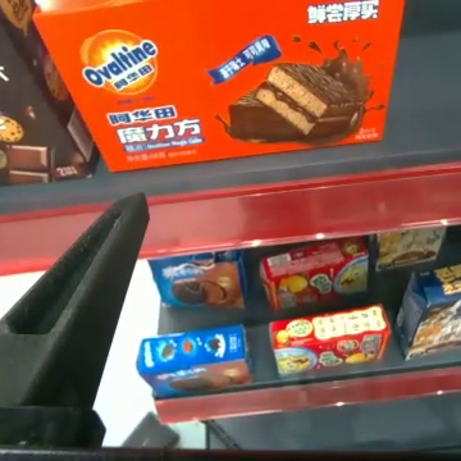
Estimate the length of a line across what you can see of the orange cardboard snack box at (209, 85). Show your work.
Actual size ≈ 17.5 cm
Opposite edges: (67, 85), (389, 85)
Size in the image = 389 - 67 = 322 px
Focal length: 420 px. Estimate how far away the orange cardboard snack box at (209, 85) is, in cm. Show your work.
Distance = focal length * actual size / size in the image = 420 * 17.5 / 322 = 22.8 cm
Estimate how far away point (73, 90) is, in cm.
22.2
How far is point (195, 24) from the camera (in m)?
0.203
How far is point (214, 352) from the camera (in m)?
0.522
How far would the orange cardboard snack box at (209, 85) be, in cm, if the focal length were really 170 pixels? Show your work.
Distance = focal length * actual size / size in the image = 170 * 17.5 / 322 = 9.2 cm
